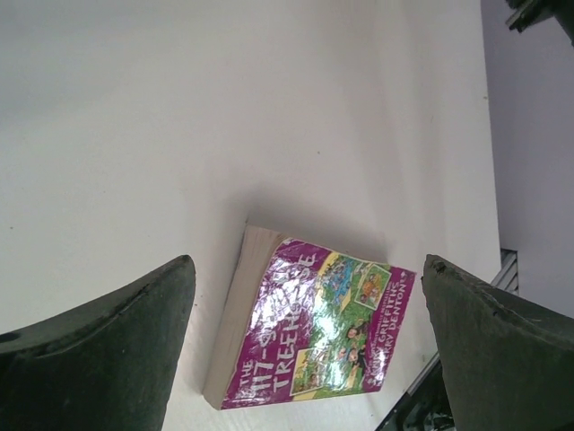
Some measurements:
hand lateral shift for the purple book at column 322, row 319: right: 0.4 in
